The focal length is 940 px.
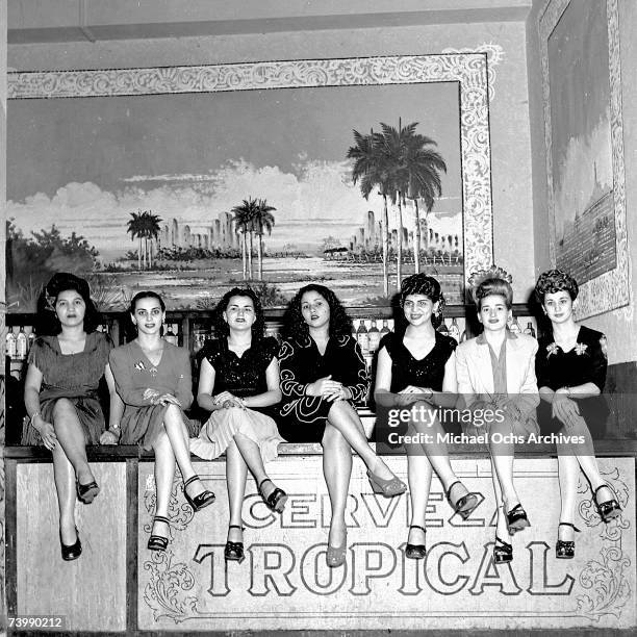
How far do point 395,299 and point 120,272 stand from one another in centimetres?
193

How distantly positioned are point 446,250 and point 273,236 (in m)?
1.20

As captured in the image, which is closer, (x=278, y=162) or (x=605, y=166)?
(x=605, y=166)

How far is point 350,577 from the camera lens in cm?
427

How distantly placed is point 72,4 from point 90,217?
146 centimetres

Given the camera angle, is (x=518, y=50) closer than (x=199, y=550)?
No

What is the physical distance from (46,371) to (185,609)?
1347 mm

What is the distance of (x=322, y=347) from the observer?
4.74 metres

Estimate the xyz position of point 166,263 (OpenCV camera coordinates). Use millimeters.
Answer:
(-1064, -381, 6570)

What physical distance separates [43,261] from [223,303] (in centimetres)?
238

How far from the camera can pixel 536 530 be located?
166 inches

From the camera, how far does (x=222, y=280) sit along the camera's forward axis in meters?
6.54

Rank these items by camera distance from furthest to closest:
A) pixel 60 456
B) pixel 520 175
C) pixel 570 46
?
pixel 520 175
pixel 570 46
pixel 60 456

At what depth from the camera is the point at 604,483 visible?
412 cm

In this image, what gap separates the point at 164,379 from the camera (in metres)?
4.58

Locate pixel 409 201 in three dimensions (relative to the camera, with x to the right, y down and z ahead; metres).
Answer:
(0.63, -0.81, 6.51)

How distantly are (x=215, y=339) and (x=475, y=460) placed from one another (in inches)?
55.9

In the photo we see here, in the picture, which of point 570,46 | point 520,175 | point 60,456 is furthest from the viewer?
point 520,175

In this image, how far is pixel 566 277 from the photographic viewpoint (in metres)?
4.43

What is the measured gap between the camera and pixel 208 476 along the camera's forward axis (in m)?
4.31

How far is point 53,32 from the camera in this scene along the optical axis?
655 centimetres

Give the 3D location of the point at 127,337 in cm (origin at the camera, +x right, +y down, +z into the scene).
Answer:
(-114, 12, 564)

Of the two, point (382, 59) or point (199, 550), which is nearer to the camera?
point (199, 550)
